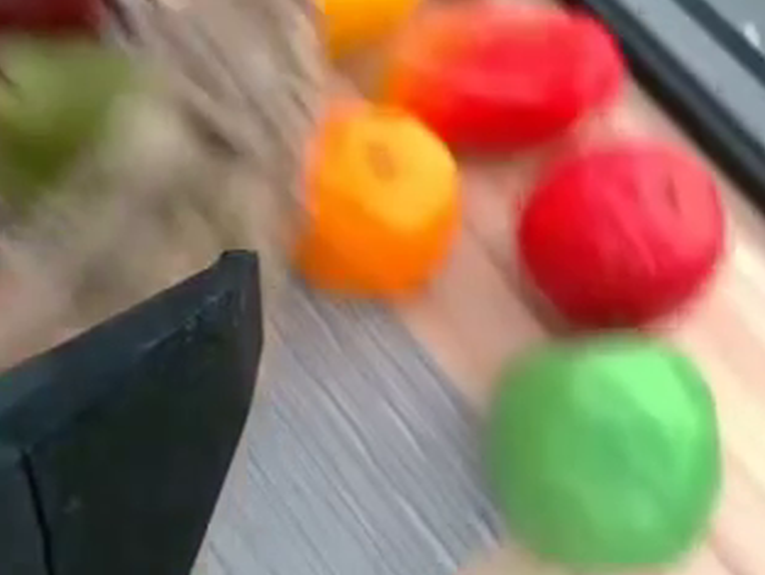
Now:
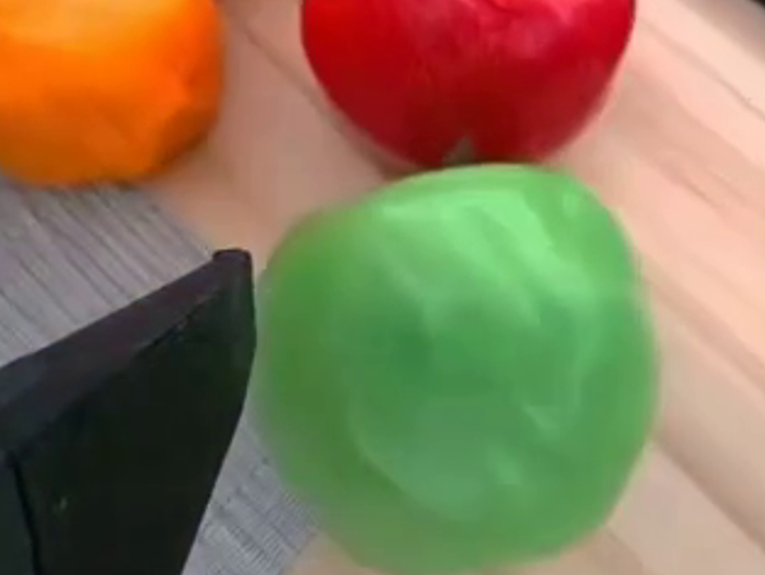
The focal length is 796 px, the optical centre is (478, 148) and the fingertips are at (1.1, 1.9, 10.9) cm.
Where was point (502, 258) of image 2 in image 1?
[655, 402]
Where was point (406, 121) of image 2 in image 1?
[580, 299]
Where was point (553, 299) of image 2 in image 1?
[679, 430]
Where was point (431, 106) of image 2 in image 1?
[599, 295]
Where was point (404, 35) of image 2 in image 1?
[596, 253]
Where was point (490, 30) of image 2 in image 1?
[646, 260]
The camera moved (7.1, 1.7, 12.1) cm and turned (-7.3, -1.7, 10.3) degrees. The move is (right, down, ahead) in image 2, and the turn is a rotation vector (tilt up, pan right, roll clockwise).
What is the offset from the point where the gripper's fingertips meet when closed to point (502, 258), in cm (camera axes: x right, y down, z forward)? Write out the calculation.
In image 1: (655, 402)
Lens distortion: small
Corrected for the turn = (655, 402) rotated by (7.3, 1.7, -10.3) degrees = (707, 259)
Disparity in x = 707 - 502 = 205 px
Pixels from centre = 707 - 478 = 229 px
Depth = (focal length * move right - pixels from centre * move ahead) / disparity = (796 * 7.1 - 229 * 12.1) / 205 = (5651.6 - 2770.9) / 205 = 2880.7 / 205 = 14.1 cm
Right of the camera = (x - centre x) * depth / focal length = (502 - 478) * 14.1 / 796 = 0.4 cm
Down from the camera = (y - centre y) * depth / focal length = (258 - 148) * 14.1 / 796 = 1.9 cm
Offset = (right, down, depth) - fingertips = (0.4, 1.9, 14.1) - (1.1, 1.9, 10.9) = (-0.7, 0.0, 3.2) cm
Between the fingers? no
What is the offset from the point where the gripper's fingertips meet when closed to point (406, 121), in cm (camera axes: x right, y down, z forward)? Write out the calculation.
In image 1: (580, 299)
Lens distortion: small
Corrected for the turn = (580, 299) rotated by (7.3, 1.7, -10.3) degrees = (619, 174)
Disparity in x = 619 - 406 = 213 px
Pixels from centre = 619 - 478 = 141 px
Depth = (focal length * move right - pixels from centre * move ahead) / disparity = (796 * 7.1 - 141 * 12.1) / 213 = (5651.6 - 1706.1) / 213 = 3945.5 / 213 = 18.5 cm
Right of the camera = (x - centre x) * depth / focal length = (406 - 478) * 18.5 / 796 = -1.7 cm
Down from the camera = (y - centre y) * depth / focal length = (121 - 148) * 18.5 / 796 = -0.6 cm
Offset = (right, down, depth) - fingertips = (-1.7, -0.6, 18.5) - (1.1, 1.9, 10.9) = (-2.8, -2.5, 7.6) cm
Between the fingers? no
